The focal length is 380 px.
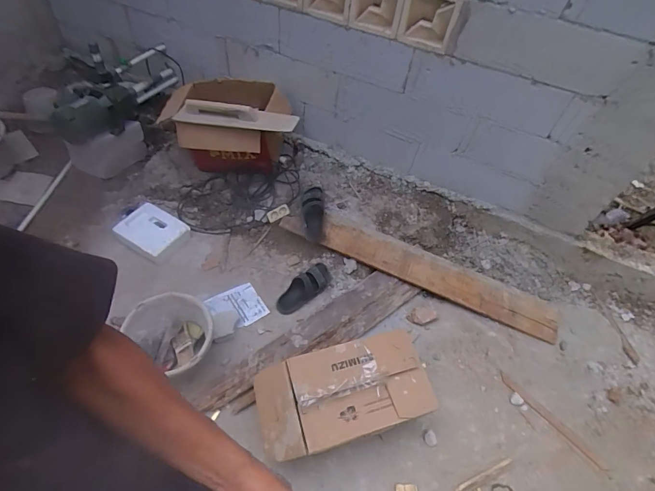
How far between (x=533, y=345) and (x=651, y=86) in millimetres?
984

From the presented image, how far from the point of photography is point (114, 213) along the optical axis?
5.720 feet

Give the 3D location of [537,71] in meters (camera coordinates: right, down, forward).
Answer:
(0.727, -0.604, 1.315)

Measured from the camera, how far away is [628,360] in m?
1.506

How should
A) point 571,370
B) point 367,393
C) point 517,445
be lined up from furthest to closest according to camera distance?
point 571,370 → point 517,445 → point 367,393

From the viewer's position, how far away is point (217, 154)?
66.47 inches

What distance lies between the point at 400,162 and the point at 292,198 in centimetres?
53.7

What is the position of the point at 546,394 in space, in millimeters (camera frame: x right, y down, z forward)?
(815, 558, 1413)

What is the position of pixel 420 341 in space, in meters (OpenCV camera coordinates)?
(0.366, 0.381, 1.496)

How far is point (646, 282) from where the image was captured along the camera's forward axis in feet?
5.428

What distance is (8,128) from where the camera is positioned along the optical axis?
5.686 feet

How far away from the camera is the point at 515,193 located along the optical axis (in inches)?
65.70

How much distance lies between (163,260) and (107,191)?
0.489m

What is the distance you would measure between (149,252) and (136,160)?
0.540 m

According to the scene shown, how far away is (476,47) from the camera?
4.345 feet

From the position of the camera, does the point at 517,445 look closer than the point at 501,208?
Yes

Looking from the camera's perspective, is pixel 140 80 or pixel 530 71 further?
pixel 140 80

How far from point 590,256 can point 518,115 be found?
747 millimetres

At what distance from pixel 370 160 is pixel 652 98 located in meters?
1.032

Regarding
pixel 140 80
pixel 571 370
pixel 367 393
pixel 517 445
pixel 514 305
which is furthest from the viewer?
pixel 140 80

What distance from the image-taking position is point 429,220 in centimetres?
177.9

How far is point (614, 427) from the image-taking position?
1351 millimetres
